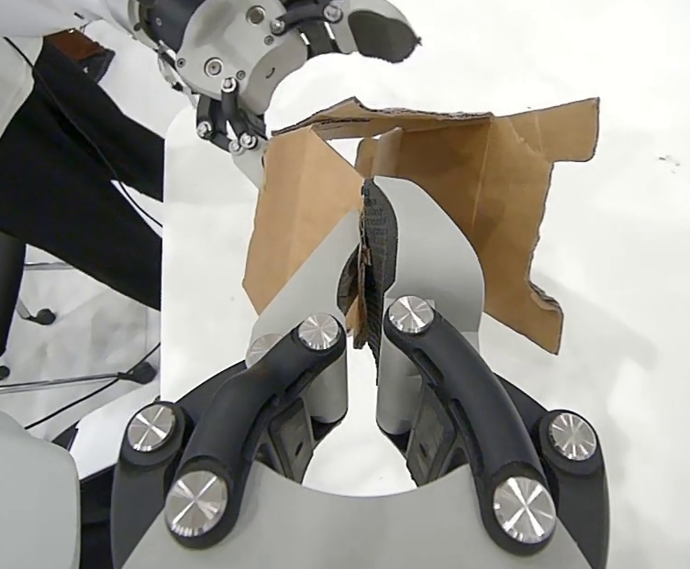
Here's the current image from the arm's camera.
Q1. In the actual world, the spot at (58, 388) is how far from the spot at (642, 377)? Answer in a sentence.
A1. The segment joining the spot at (58, 388) and the spot at (642, 377) has a length of 156.1cm.

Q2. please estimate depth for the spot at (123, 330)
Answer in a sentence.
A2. Relative to the camera, the spot at (123, 330) sits at a depth of 136.4cm.

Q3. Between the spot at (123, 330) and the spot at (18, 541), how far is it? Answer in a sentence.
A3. The straight-line distance between the spot at (18, 541) and the spot at (123, 330) is 103.6cm.

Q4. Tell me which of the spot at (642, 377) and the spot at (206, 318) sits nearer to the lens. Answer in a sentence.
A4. Of the two, the spot at (642, 377) and the spot at (206, 318), the one nearest the camera is the spot at (642, 377).

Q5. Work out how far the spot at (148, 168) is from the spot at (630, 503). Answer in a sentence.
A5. A string stretched from the spot at (148, 168) to the spot at (630, 503) would measure 87.8cm.

